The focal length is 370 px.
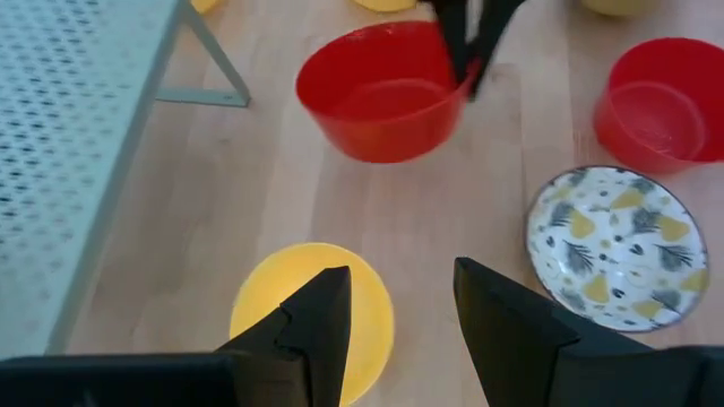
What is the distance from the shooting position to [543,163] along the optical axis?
33.4 centimetres

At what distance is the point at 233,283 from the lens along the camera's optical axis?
32.0 centimetres

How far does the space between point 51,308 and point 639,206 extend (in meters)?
0.384

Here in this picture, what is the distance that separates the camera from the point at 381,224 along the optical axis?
0.327 m

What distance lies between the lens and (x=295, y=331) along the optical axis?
0.213 ft

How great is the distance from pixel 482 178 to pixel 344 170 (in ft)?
0.417

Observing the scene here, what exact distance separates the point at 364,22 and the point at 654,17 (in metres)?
0.297

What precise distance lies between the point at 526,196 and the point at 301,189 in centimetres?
20.4

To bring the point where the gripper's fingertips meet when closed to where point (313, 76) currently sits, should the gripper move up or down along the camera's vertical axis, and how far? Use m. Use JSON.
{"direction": "up", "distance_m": 0.107}

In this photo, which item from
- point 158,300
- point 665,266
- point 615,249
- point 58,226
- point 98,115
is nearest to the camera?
point 58,226

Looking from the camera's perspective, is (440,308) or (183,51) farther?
(183,51)

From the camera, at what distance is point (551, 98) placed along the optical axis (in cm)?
35.3

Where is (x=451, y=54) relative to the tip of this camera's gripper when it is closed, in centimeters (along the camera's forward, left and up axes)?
(10.4, -4.1, 10.9)

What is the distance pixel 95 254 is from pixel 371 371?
0.183 meters

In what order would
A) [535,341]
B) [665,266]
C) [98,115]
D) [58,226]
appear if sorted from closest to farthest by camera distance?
[535,341] < [58,226] < [98,115] < [665,266]

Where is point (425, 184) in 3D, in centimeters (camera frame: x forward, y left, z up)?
(33.6, -5.6, 2.1)

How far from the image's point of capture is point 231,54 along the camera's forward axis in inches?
15.54

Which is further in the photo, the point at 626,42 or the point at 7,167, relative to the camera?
the point at 626,42

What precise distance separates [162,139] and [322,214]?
7.37 inches

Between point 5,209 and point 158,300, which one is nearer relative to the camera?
point 5,209

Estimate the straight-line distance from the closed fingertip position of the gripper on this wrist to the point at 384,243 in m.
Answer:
0.212

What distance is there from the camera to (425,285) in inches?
12.12

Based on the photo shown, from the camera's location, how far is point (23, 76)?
23.3 centimetres

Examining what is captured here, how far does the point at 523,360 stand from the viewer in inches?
2.66

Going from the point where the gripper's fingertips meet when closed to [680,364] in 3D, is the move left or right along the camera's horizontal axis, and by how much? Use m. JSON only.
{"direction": "right", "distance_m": 0.022}

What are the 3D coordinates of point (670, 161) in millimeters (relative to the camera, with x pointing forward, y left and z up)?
(288, -243, 37)

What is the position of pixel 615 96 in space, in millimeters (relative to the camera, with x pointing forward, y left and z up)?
(339, -235, 104)
